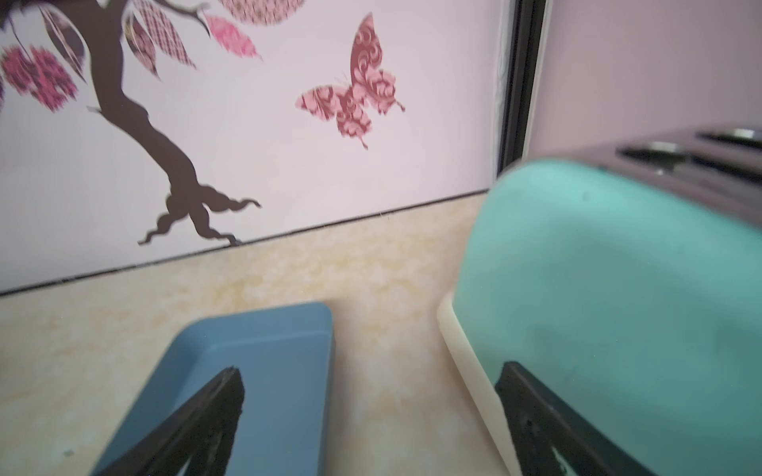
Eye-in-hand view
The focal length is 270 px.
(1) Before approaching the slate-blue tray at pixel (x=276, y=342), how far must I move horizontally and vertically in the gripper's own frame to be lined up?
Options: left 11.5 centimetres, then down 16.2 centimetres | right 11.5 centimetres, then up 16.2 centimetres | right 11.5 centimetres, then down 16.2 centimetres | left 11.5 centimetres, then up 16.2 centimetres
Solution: left 11.5 centimetres, then down 16.2 centimetres
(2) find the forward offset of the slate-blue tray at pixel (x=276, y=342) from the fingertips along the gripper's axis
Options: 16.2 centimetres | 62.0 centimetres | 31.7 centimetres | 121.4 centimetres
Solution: 16.2 centimetres
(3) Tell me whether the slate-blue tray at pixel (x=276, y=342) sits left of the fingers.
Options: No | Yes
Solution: Yes
